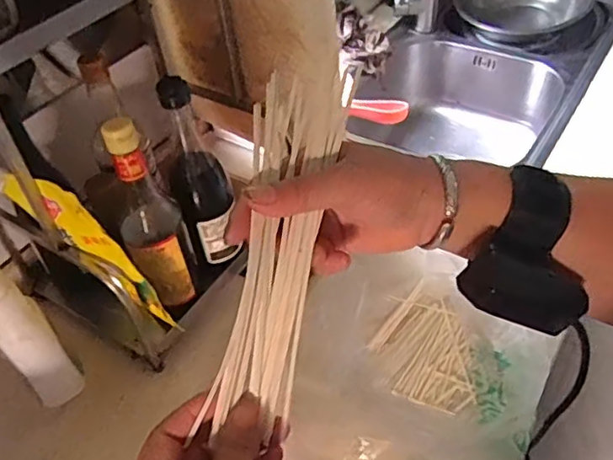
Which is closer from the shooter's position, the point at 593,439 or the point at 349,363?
the point at 349,363

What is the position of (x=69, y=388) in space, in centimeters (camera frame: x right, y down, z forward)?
(-24.7, 16.5, 60.4)

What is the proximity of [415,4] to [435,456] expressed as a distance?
2.869 ft

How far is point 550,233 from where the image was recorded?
13.15 inches

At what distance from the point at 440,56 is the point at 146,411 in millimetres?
878

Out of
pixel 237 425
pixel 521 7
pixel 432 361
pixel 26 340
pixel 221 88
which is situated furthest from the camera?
pixel 521 7

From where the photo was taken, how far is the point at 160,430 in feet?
0.979

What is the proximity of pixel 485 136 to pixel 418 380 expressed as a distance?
0.710 meters

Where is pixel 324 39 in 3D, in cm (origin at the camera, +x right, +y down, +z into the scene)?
(1.9, -19.6, 59.6)

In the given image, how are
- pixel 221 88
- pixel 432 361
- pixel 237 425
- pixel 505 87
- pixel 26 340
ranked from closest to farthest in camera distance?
pixel 237 425 < pixel 26 340 < pixel 432 361 < pixel 221 88 < pixel 505 87

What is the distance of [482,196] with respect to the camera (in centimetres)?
33.6

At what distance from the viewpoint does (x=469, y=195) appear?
33.8 cm

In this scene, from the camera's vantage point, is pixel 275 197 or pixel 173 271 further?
pixel 173 271

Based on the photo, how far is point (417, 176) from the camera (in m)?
0.324

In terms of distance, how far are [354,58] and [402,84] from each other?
0.387ft

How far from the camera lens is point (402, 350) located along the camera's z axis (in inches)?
24.94

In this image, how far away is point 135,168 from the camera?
54.8 cm

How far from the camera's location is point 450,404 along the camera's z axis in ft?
1.937

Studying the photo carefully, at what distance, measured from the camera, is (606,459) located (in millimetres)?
1236

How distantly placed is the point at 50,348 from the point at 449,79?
2.983 ft

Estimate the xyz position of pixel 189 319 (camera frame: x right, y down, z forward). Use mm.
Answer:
(-124, 95, 615)

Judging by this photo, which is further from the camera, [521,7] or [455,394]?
[521,7]

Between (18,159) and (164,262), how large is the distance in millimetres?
177
